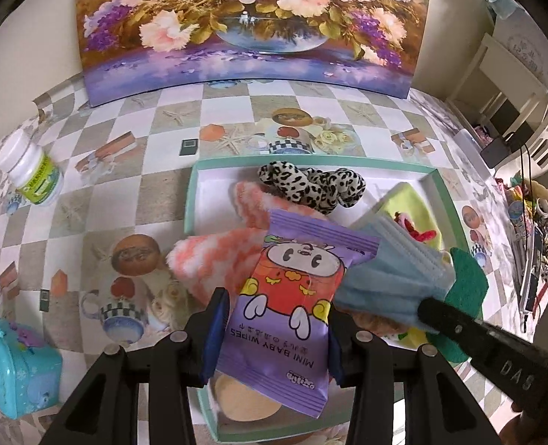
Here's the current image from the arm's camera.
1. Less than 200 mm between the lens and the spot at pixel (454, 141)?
no
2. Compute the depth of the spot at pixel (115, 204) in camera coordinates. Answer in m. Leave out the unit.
0.196
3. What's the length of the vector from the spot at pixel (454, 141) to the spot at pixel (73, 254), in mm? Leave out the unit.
640
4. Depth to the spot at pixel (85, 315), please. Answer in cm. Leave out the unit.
14.5
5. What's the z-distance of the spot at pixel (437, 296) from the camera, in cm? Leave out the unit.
12.0
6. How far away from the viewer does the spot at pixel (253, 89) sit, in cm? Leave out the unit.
29.4
